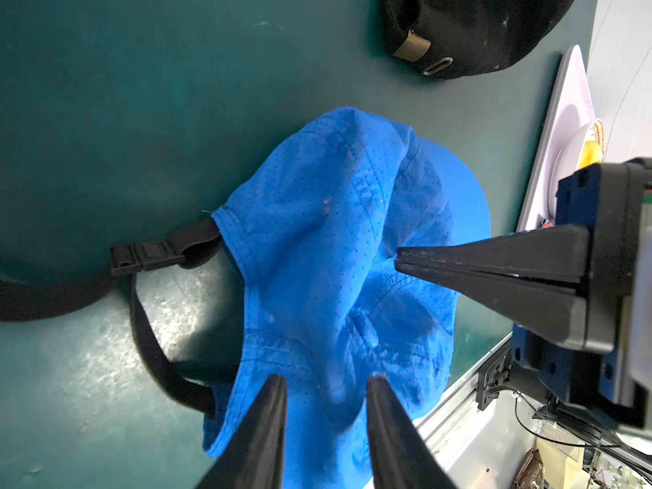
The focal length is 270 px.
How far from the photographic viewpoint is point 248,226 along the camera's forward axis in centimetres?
12.1

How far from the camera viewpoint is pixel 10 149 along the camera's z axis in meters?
0.096

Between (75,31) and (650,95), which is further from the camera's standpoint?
(650,95)

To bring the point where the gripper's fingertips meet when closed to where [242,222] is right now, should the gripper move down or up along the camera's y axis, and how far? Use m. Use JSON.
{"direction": "up", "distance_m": 0.057}

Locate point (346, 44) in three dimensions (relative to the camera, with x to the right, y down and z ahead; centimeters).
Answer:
(1.4, -12.1, 17.3)

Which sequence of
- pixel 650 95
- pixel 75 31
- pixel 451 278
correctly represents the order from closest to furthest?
pixel 75 31, pixel 451 278, pixel 650 95

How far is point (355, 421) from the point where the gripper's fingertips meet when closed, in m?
0.025

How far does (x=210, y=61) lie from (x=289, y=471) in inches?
6.79

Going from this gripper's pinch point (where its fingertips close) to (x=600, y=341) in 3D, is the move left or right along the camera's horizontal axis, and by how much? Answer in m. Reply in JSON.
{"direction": "right", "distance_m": 0.110}

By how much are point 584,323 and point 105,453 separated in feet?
0.721

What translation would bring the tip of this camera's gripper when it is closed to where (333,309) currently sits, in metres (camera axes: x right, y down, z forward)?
(0.003, -0.024, 0.012)

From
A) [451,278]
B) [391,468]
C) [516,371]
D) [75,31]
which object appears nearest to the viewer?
[391,468]

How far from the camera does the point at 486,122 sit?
30.2 cm

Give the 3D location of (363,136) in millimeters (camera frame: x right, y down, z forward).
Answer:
(17, -45, 120)

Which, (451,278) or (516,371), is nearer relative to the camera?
(451,278)

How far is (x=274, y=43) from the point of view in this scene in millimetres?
145

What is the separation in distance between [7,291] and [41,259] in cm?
1.4

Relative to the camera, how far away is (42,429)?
11.6 cm

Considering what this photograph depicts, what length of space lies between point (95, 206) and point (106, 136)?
27 mm

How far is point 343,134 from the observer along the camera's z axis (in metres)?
0.123

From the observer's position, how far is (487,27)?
198mm

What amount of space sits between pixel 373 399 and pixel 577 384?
0.338 feet

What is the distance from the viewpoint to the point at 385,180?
0.120 metres

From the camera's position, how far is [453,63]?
207 mm

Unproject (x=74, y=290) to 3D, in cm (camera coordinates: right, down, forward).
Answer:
(-10.1, 1.7, 11.1)

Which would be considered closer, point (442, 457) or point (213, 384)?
point (213, 384)

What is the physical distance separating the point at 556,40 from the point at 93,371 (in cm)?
61.5
